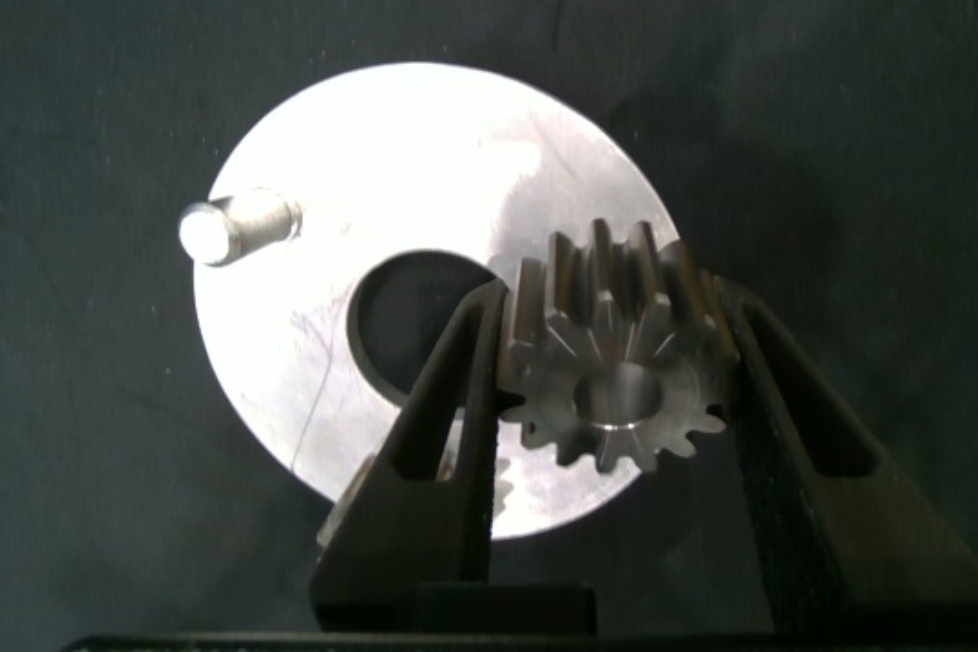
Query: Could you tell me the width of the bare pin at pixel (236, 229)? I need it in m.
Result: 0.014 meters
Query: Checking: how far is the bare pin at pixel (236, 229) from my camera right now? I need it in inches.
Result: 5.0 inches
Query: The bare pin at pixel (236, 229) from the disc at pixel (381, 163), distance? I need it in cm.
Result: 3.7 centimeters
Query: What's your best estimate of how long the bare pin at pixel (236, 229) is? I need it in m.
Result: 0.030 meters
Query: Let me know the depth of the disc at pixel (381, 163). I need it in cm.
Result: 14.4 centimeters
